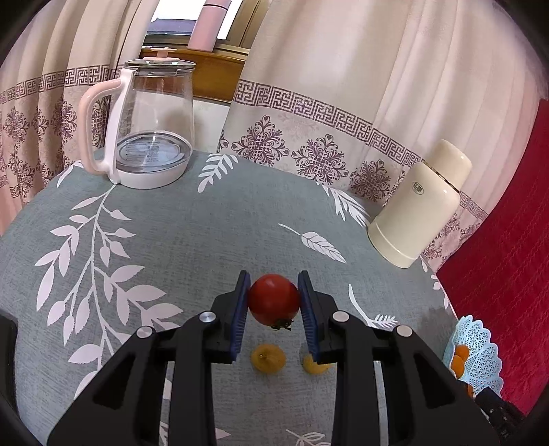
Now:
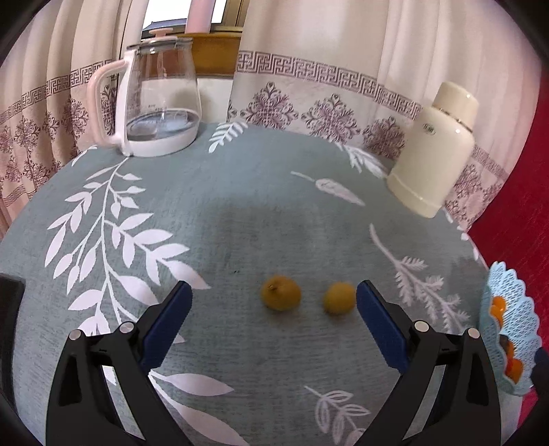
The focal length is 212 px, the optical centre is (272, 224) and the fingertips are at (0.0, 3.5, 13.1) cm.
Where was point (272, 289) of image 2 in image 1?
[262, 358]
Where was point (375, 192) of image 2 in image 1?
[357, 245]
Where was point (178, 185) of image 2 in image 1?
[168, 233]
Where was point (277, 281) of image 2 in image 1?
[267, 350]
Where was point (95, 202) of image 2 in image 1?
[83, 241]
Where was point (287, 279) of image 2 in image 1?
[275, 348]
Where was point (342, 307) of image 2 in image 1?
[319, 369]
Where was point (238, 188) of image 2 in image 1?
[229, 243]
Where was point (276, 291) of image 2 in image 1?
[265, 359]
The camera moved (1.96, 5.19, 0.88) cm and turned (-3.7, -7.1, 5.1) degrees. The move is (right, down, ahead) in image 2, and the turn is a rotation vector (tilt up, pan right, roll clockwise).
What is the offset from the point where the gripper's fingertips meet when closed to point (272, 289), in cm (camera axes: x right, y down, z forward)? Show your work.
Same point in image 1: (262, 358)
Lens distortion: too large to triangulate
Depth ≈ 14.4 cm
Right of the camera ≈ 0.0 cm
Down from the camera ≈ 4.6 cm
Offset = (right, down, depth) − fingertips = (0.0, 4.6, 14.4) − (0.0, 3.5, 13.1) = (0.0, 1.1, 1.3) cm
Between the fingers? maybe
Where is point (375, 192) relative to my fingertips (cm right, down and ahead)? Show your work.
Same point in image 1: (357, 245)
Lens distortion: too large to triangulate
Depth ≈ 31.5 cm
Right of the camera ≈ 17.0 cm
Down from the camera ≈ -5.2 cm
Offset = (right, down, depth) − fingertips = (17.0, -5.2, 31.5) − (0.0, 3.5, 13.1) = (17.0, -8.7, 18.4) cm
Between the fingers? no
